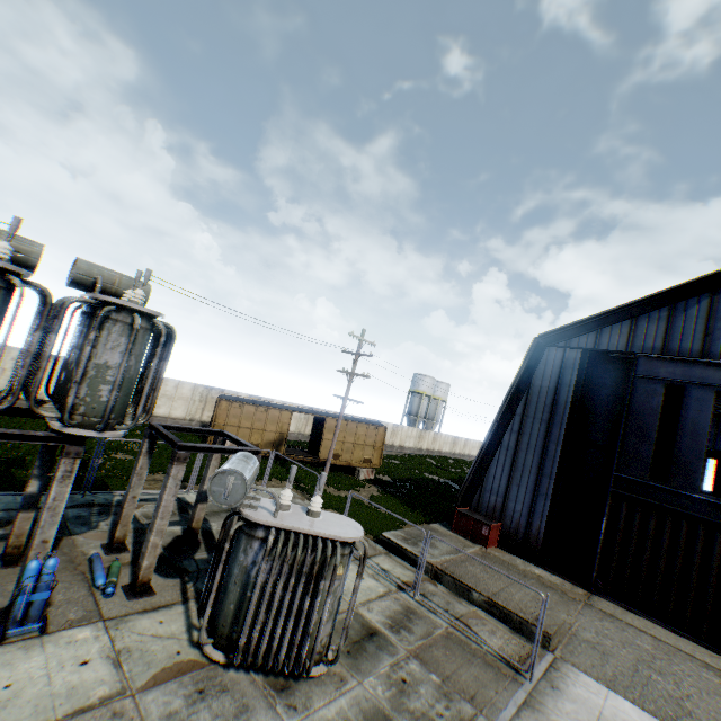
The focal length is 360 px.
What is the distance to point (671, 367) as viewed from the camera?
15430 millimetres

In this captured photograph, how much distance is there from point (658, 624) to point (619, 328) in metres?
12.1

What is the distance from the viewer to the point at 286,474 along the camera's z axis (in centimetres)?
2252

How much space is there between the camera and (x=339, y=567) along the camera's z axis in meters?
7.90

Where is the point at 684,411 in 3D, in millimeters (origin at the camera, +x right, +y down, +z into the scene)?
(13329, 2109, 14836)

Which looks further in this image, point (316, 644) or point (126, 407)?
point (126, 407)

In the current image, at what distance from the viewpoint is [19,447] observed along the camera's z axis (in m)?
15.7

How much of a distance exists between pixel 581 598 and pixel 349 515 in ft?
33.9

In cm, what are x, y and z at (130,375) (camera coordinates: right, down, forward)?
(-505, 33, 791)

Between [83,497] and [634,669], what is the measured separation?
60.6 feet

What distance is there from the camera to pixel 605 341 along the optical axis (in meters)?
17.4

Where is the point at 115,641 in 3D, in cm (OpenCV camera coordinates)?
(-490, 562, 721)

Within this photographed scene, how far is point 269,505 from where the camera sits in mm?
8484

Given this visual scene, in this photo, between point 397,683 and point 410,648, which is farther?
point 410,648

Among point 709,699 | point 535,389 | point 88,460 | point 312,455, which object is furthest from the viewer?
point 312,455

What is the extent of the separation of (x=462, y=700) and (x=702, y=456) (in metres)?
13.3

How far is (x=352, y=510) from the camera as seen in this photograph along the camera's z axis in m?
19.2

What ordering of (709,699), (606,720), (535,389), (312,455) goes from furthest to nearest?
(312,455) > (535,389) > (709,699) > (606,720)

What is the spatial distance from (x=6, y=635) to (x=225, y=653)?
3939 millimetres

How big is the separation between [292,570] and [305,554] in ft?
1.24

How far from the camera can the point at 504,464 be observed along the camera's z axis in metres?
19.0

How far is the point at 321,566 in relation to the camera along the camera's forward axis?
25.6 feet
